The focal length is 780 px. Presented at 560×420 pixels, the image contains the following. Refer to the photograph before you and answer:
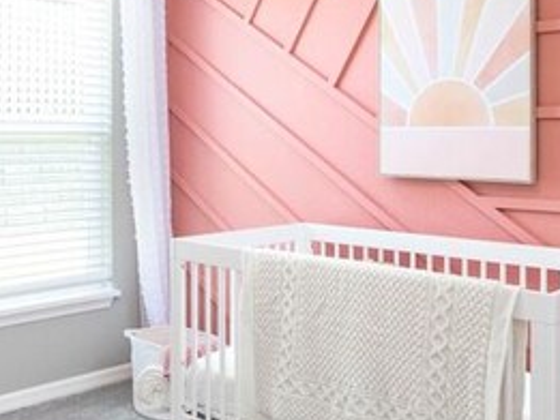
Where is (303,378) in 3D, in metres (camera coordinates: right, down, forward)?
(0.06, 0.45, 2.10)

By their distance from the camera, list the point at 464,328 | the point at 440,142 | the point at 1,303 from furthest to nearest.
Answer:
the point at 1,303 → the point at 440,142 → the point at 464,328

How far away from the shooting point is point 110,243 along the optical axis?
137 inches

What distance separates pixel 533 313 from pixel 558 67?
0.97m

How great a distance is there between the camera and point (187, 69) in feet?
11.5

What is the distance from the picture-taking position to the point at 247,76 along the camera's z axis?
3245 mm

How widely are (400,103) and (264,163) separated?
0.75m

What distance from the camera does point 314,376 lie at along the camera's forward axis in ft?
6.79

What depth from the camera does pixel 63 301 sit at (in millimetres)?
3279

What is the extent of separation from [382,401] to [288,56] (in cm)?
160

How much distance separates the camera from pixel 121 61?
344 cm

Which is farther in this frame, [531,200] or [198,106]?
[198,106]

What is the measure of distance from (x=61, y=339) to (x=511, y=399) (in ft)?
7.06

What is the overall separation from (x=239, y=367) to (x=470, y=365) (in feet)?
2.46

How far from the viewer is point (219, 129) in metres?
3.39

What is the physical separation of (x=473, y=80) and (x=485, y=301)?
3.21 ft

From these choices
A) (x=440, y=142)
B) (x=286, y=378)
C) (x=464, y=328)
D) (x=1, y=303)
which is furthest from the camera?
(x=1, y=303)

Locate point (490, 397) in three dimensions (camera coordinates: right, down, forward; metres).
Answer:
(0.46, 0.41, 1.72)

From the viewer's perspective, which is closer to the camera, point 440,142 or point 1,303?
point 440,142

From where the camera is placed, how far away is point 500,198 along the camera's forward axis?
97.7 inches

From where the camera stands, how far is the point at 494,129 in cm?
243

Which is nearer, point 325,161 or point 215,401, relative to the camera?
point 215,401

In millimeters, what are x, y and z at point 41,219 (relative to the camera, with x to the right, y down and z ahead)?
(-1002, 38, 3268)
